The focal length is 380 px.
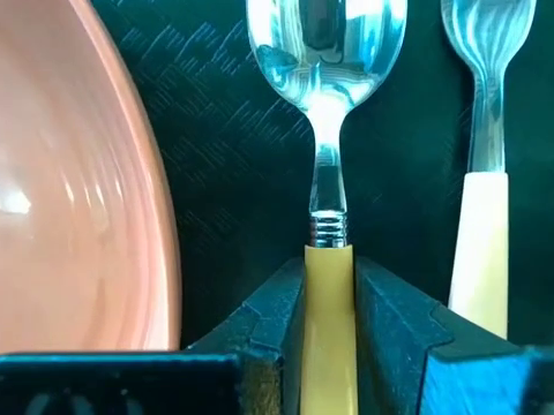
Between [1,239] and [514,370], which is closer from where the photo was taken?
[514,370]

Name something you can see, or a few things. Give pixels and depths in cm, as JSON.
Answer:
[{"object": "fork", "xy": [484, 137], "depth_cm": 9.9}, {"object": "spoon", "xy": [323, 69], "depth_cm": 9.7}]

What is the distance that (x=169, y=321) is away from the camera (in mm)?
91

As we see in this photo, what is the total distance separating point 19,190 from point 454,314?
0.453ft

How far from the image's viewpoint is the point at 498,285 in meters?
0.101

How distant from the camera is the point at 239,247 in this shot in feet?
0.412

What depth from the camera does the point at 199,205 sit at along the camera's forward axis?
0.412ft

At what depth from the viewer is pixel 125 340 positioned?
128mm

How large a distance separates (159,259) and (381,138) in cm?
7.1

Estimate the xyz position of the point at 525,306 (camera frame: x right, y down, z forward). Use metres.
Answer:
(0.076, 0.030, 0.109)

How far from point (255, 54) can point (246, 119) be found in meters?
0.021

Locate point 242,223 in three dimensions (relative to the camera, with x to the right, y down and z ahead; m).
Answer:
(-0.011, 0.005, 0.124)

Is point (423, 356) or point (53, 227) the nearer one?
point (423, 356)

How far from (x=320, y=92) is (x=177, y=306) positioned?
6.6 cm

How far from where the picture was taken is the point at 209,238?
12.7cm

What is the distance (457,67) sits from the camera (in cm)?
10.3

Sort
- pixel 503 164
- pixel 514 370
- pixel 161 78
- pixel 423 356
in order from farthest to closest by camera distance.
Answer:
1. pixel 161 78
2. pixel 503 164
3. pixel 423 356
4. pixel 514 370

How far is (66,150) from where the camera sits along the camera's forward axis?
0.397 feet
